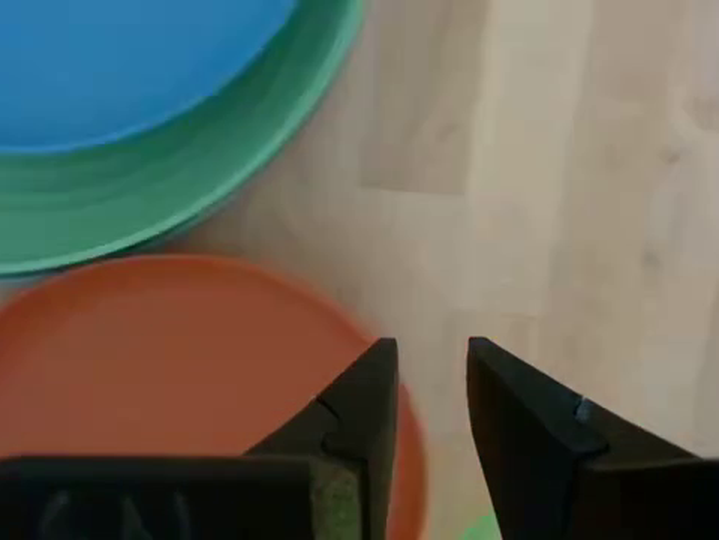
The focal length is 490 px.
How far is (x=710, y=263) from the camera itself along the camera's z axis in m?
0.237

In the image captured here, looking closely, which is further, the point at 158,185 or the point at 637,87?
the point at 637,87

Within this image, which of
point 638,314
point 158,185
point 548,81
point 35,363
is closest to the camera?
point 158,185

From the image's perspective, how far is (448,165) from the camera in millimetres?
213

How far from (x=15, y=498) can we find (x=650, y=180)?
25.9 centimetres

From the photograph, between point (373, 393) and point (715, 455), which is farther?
point (715, 455)

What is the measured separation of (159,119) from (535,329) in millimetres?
181

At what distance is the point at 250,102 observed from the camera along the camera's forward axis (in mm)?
159

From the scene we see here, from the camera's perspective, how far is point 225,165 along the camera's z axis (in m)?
0.159

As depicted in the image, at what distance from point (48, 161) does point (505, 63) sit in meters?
0.180

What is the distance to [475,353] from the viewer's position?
9.7 cm

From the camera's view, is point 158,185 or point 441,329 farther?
point 441,329

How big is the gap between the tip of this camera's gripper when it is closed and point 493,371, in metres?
0.025

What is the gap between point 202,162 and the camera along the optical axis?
159 millimetres

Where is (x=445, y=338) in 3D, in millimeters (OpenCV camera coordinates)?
(40, 32, 223)

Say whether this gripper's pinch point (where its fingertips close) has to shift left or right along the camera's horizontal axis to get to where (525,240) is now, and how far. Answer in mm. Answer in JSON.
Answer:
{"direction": "right", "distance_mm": 61}

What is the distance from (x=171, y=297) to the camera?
0.193m

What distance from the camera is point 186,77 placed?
159 mm

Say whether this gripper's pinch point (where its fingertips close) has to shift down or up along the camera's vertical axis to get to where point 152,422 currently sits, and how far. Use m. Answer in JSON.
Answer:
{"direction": "down", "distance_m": 0.043}

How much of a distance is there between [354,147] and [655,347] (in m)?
0.181

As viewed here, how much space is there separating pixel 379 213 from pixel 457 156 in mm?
43

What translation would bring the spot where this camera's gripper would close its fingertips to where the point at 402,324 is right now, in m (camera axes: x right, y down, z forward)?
(0.004, 0.006, 0.112)

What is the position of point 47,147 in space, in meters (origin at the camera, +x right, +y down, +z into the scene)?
(-0.098, -0.038, 0.156)

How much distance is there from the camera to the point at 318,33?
159 mm

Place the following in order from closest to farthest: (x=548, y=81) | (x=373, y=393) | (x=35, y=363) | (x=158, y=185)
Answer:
(x=373, y=393), (x=158, y=185), (x=35, y=363), (x=548, y=81)

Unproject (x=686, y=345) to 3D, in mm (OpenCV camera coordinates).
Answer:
(169, 39, 241)

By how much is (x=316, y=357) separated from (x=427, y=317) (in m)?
0.053
